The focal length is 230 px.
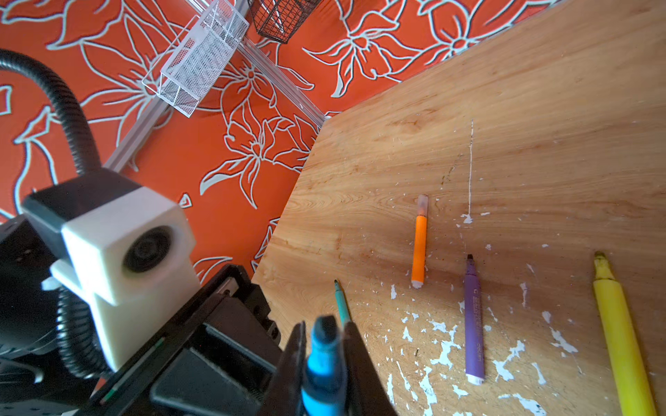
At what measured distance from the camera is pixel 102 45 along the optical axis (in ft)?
1.805

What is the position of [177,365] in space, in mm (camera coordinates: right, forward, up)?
(-69, 110, -72)

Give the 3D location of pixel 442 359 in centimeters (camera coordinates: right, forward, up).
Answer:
(13.1, 26.0, -16.5)

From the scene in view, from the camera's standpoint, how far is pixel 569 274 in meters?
0.219

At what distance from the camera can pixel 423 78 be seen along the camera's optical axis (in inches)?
21.28

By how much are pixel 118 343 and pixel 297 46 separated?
0.754 metres

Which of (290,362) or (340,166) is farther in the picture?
(340,166)

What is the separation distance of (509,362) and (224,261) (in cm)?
67.6

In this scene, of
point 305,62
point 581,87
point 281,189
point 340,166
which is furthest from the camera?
point 281,189

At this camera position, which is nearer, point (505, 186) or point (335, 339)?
point (335, 339)

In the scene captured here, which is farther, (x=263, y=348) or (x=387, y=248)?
(x=387, y=248)

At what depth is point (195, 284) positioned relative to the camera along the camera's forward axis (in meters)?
0.145

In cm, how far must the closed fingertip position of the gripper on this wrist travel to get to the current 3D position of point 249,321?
5.4

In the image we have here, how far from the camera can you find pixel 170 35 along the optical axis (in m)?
0.631

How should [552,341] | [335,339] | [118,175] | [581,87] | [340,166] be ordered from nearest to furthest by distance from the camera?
[335,339]
[118,175]
[552,341]
[581,87]
[340,166]

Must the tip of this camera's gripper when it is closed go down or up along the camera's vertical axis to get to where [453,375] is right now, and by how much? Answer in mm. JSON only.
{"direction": "down", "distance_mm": 122}

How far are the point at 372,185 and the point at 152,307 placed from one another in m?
0.429

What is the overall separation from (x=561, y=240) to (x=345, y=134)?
548 mm

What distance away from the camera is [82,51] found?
52.9 centimetres

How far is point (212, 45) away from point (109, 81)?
25.6 cm

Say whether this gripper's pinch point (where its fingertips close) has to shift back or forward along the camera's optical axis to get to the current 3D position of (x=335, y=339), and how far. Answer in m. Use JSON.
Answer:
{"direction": "back", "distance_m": 0.032}

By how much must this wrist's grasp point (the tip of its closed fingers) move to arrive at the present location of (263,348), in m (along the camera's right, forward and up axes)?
(-0.030, 0.024, -0.019)

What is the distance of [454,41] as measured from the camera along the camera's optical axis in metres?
0.504

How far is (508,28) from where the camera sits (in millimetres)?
424

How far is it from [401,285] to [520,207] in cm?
17.3

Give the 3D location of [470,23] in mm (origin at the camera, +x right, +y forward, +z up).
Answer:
(293, 468, 334)

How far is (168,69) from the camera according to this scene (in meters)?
0.490
